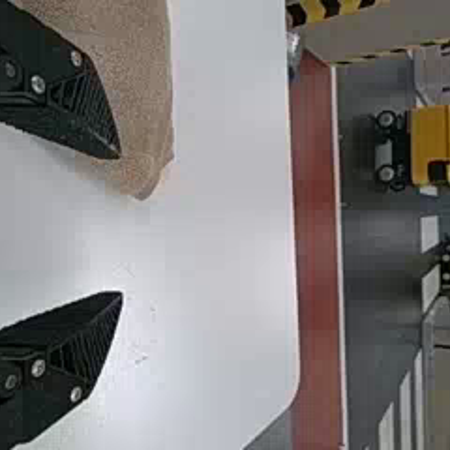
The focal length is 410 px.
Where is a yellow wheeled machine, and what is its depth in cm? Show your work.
Location: (419, 152)
Edges: (415, 108), (419, 185)
Size in pixels = sqrt((419 - 415)^2 + (185 - 108)^2) = 77 px
Actual size: about 72.7 cm
Distance = focal length * actual size / size in pixels = 410 * 72.7 / 77 = 387.1 cm
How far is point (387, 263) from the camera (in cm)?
446.9
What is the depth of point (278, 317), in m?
0.498
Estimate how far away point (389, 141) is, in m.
4.712
